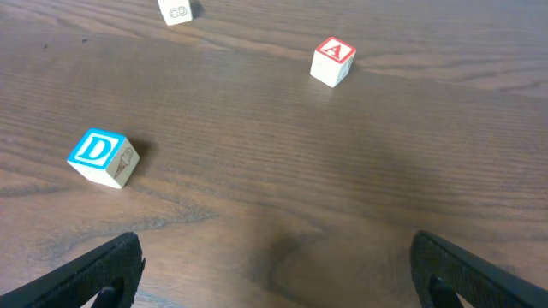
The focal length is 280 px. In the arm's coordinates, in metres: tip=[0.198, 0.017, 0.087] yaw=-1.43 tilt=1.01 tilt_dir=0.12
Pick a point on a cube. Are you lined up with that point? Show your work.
Cube: at (104, 157)
Spot straight below the gripper: (265, 292)
Offset right in the picture ≈ -0.114 m
Offset up in the picture ≈ 0.079 m
Picture right, in the arm's axes = (cos(yaw), sin(yaw)) = (cos(-1.43), sin(-1.43)) = (0.140, -0.990)
Picture up, in the arm's axes = (-sin(yaw), cos(yaw)) = (0.990, 0.140)
Move = offset right · picture right + offset up · picture up = -0.114 · (0.140, -0.990) + 0.079 · (0.990, 0.140) = (0.062, 0.124) m
Target = tip + move = (0.198, 0.017) + (0.062, 0.124) = (0.260, 0.141) m
Distance to move = √(0.062² + 0.124²) = 0.139 m
Lined up (within 0.02 m)? 0.139 ≥ 0.02, so no
